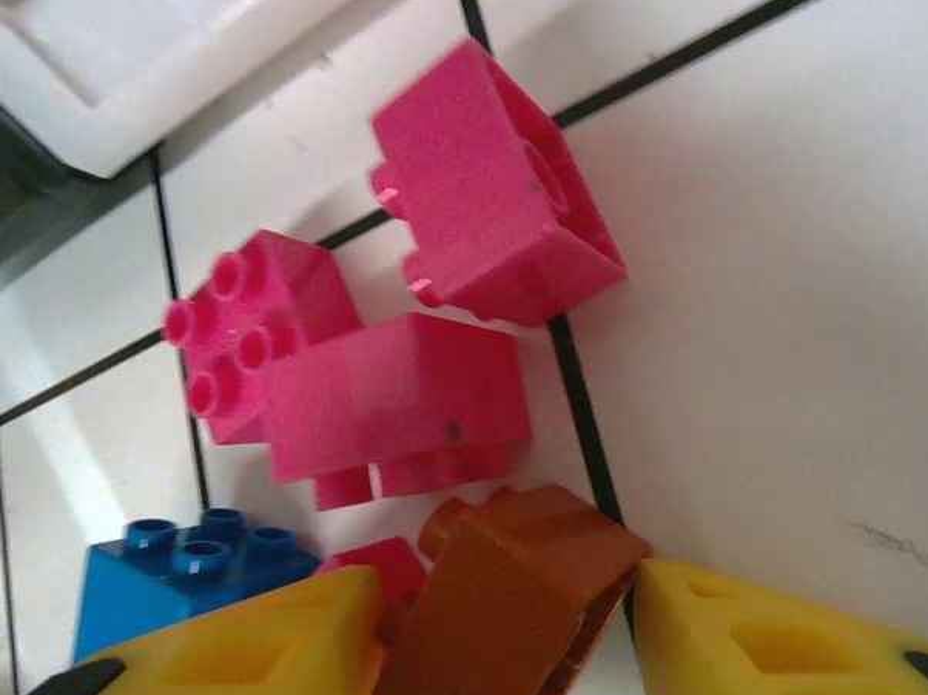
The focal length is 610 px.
As shown by the wrist cam, the gripper reaches the pink lego at x=484, y=181 in aim by moving up.
The distance separating the blue lego brick from the fingertips is 6.3 cm.
Depth-wise, along the approach, the pink lego at x=484, y=181 lies in front of the fingers by 1.3 cm.
